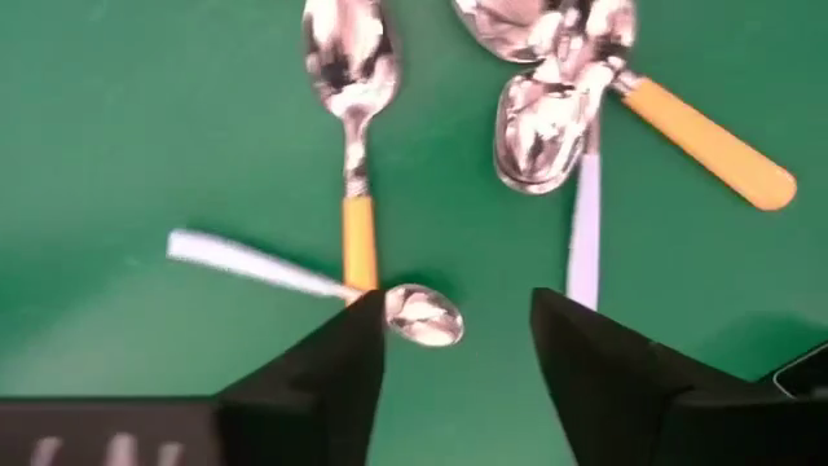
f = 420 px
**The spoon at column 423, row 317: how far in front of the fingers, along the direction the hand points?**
about 8.7 cm

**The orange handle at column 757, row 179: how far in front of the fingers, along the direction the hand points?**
about 9.2 cm

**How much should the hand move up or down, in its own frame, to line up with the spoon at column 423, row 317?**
5.4 cm down

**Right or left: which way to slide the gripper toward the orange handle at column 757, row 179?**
right

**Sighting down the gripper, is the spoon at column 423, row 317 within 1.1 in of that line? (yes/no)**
no

